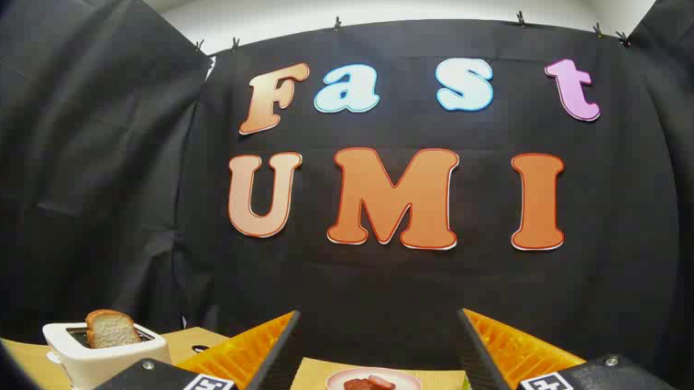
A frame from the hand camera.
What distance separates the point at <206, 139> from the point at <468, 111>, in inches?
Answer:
Roughly 42.4 inches.
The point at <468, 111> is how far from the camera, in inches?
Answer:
I'd estimate 34.9 inches.
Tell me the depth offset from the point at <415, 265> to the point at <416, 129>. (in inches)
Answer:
The gap is 4.7 inches.
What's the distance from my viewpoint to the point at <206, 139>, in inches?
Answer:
48.1 inches or so.
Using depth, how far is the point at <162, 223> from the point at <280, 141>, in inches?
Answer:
The distance is about 25.0 inches.
